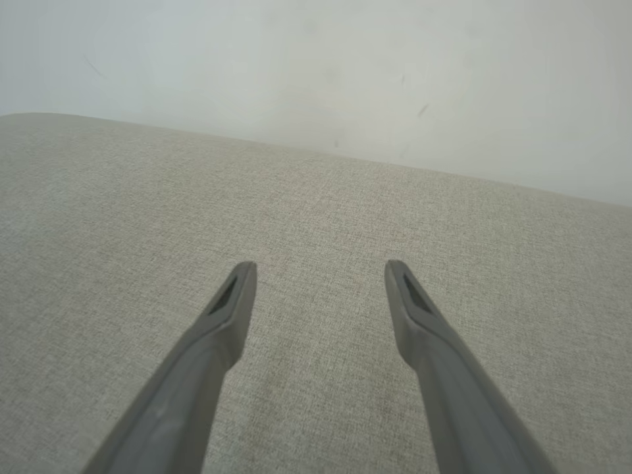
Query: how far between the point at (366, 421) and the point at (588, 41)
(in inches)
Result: About 16.3 in.
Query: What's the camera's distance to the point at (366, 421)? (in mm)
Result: Close to 134 mm.
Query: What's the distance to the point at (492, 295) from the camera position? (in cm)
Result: That's 17.9 cm.
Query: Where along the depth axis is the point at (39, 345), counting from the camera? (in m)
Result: Depth: 0.162 m.
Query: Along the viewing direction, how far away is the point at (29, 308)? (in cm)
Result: I'd estimate 17.8 cm.
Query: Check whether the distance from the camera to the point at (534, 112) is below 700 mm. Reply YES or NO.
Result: YES
